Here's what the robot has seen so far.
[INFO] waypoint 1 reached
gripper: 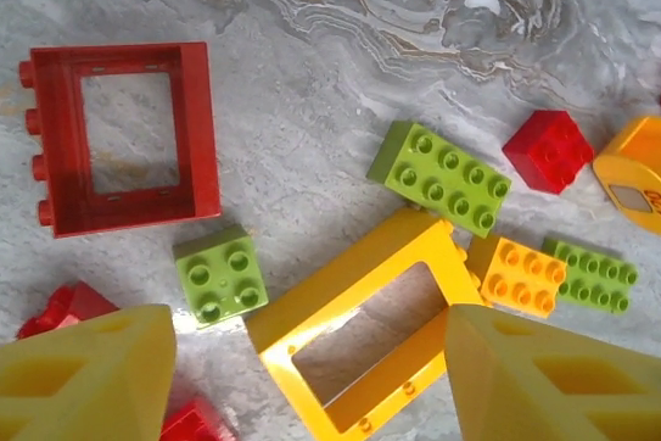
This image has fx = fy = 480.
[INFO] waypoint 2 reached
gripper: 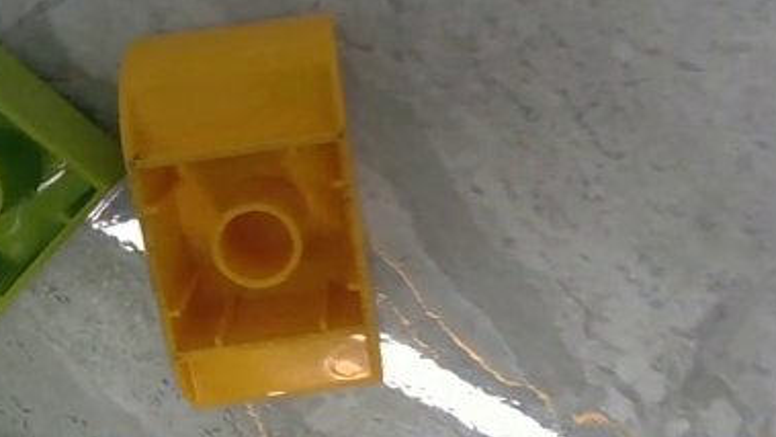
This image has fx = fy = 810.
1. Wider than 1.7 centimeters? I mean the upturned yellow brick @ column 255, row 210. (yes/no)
Yes
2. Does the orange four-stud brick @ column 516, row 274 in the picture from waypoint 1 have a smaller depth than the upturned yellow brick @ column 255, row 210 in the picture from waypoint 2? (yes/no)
No
